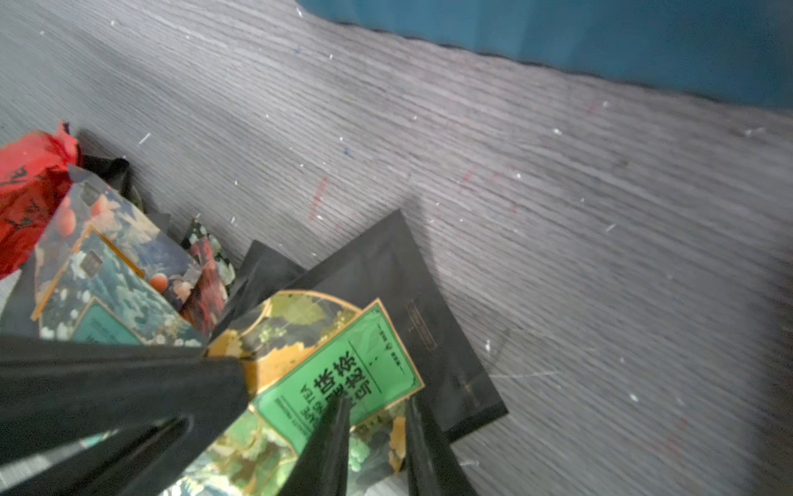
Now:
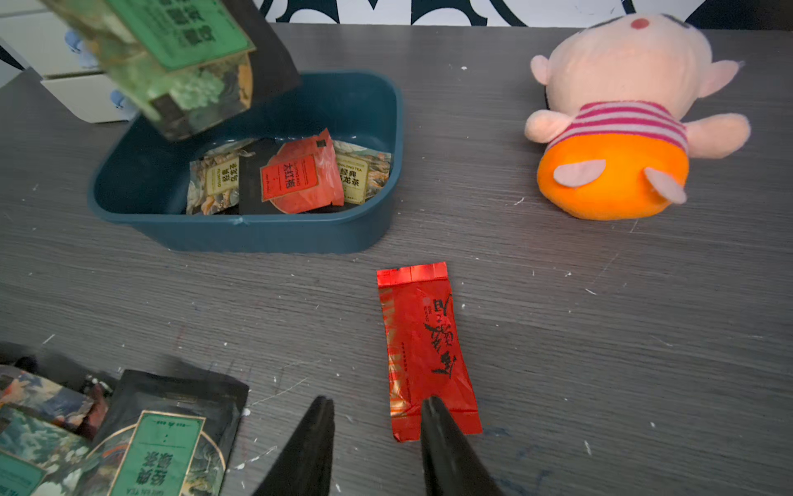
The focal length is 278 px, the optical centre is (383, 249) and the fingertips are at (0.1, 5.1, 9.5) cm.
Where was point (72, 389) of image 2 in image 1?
[173, 239]
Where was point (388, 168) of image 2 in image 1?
out of view
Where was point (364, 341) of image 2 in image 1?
[724, 353]
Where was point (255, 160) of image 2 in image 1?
out of view
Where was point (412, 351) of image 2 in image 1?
out of view
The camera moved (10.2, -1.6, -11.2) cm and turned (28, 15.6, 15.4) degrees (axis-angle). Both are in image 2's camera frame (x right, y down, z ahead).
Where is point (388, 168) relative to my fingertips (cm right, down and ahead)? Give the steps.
Match in image 1: out of view, so can't triangulate
Depth ≈ 24.4 cm
Right of the camera ≈ 0.4 cm
Down from the camera ≈ -6.6 cm
From the fingertips = (right, down, depth) - fingertips = (0.4, -6.6, 24.4) - (0.1, 5.1, 9.5) = (0.3, -11.7, 14.9) cm
If I closed now, would that point be between the fingertips? no
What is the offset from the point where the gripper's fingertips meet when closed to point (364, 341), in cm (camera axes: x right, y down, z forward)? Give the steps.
Match in image 1: (724, 353)
Lens distortion: small
With the camera's turn undone = (724, 353) rotated by (-28, -15.6, -15.4) degrees = (657, 398)
Parallax in x = 657 - 364 = 293 px
Pixels from centre = 657 - 383 = 274 px
Depth = (focal length · move right - pixels from centre · move ahead) / parallax = (278 · 10.2 - 274 · (-11.2)) / 293 = (2835.6 - (-3068.8)) / 293 = 5904.4 / 293 = 20.2 cm
Right of the camera ≈ -1.3 cm
Down from the camera ≈ 6.2 cm
From the fingertips = (right, down, depth) - fingertips = (-1.3, 6.2, 20.2) - (0.1, 5.1, 9.5) = (-1.4, 1.1, 10.7) cm
If I closed now, would that point be between the fingertips? no
